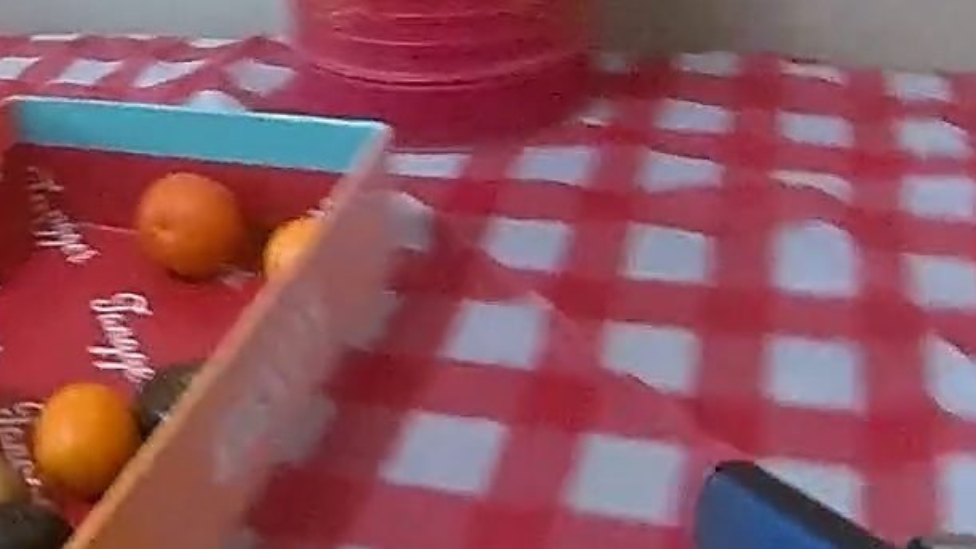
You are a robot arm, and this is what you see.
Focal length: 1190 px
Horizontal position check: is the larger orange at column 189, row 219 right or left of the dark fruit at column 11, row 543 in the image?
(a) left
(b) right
b

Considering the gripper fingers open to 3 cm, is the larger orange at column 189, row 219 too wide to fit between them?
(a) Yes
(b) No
a

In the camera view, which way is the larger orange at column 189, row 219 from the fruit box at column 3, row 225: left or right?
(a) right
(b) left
a

